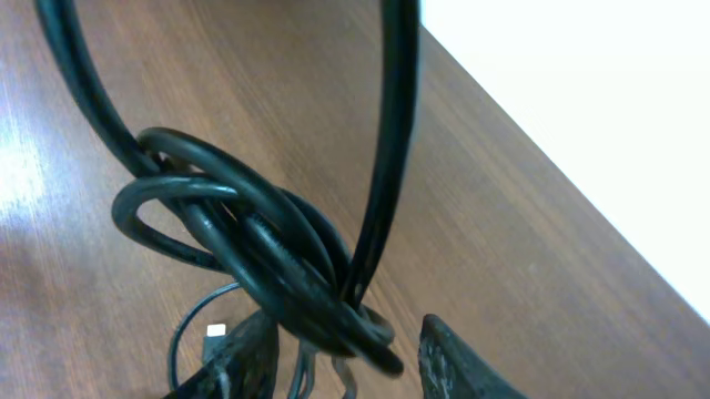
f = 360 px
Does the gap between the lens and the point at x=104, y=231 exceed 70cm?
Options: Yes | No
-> No
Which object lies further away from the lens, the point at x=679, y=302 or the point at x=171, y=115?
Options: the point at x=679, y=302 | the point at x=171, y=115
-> the point at x=679, y=302
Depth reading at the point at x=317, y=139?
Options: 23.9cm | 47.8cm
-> 47.8cm
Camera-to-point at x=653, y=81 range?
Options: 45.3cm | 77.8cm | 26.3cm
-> 45.3cm
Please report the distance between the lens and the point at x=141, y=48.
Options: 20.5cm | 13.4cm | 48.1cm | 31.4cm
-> 48.1cm
